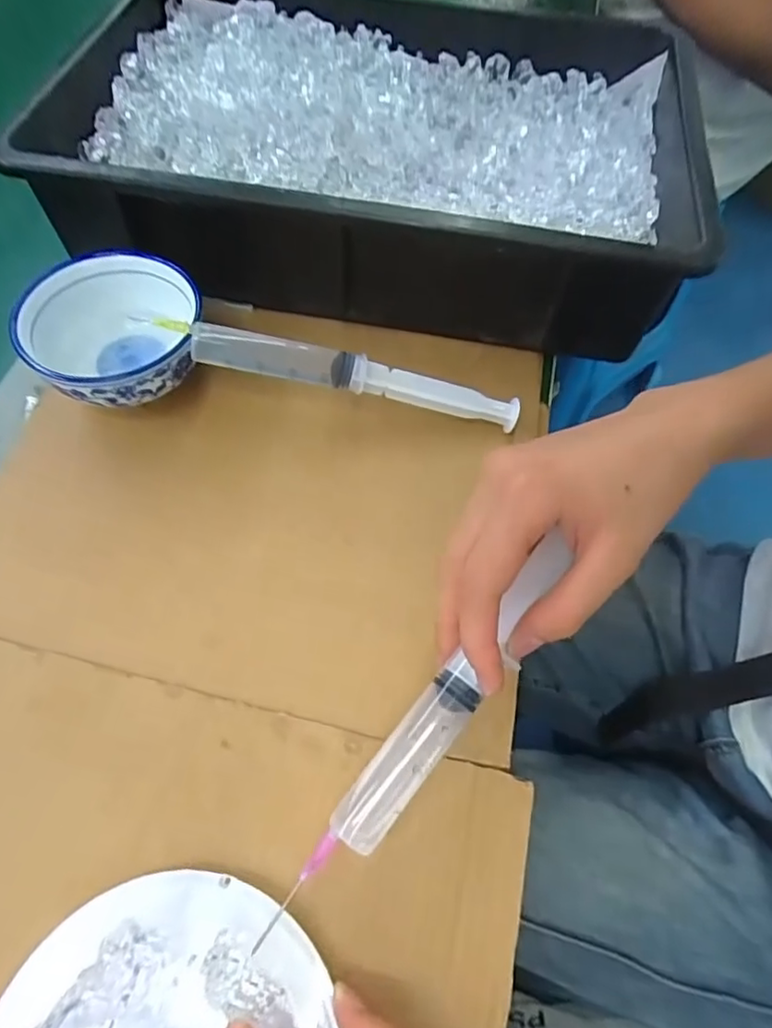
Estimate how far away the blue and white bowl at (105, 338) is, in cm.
34.9
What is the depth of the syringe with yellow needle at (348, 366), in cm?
33.6
